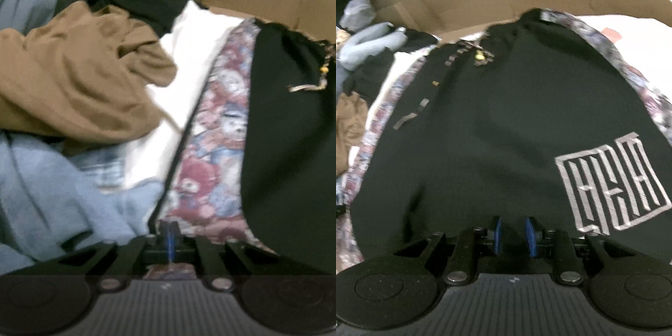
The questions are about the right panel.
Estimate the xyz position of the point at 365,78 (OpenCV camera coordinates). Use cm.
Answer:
(-42.4, -27.6, 42.6)

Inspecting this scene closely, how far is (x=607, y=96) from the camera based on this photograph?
18.9cm

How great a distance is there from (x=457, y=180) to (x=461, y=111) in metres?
0.099

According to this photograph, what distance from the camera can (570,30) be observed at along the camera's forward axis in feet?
0.745

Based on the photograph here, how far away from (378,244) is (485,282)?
0.873ft

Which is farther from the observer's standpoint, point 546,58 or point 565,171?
point 546,58

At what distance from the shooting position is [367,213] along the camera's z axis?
269mm

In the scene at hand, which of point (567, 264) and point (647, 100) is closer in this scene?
point (567, 264)

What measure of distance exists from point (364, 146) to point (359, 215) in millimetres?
180

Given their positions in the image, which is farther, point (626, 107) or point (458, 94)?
point (458, 94)

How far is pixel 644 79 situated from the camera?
18.0 centimetres

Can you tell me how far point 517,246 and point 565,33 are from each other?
11.67 inches

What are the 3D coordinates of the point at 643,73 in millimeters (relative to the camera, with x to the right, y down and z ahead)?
(190, -136, 192)

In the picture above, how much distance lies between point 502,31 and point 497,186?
302 mm

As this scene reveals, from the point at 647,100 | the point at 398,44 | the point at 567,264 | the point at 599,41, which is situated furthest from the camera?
the point at 398,44

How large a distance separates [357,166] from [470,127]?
33.2 centimetres

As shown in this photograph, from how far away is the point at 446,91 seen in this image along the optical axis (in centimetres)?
29.2

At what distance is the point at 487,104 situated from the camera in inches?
9.40

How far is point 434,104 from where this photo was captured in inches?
11.78

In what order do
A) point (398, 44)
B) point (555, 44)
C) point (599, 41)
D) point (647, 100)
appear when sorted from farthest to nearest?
point (398, 44), point (555, 44), point (599, 41), point (647, 100)

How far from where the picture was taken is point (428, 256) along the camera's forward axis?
0.214ft

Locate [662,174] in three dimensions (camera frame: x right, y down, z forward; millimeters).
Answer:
(149, 5, 136)

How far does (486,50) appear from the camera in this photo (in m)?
0.293
